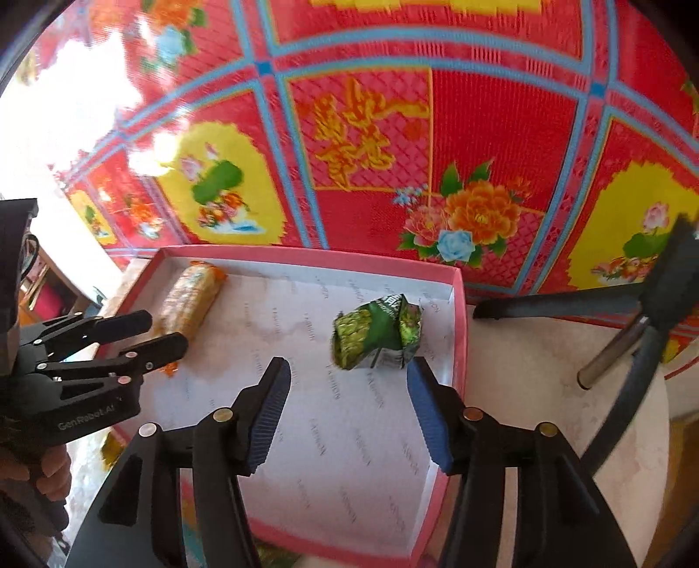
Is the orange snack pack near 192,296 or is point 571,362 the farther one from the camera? The orange snack pack near 192,296
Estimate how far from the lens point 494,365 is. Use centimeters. About 15.2 cm
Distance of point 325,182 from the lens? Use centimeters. About 13.9 cm
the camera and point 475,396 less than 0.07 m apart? No
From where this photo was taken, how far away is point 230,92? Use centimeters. About 10.2 cm
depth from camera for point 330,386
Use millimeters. About 155 mm
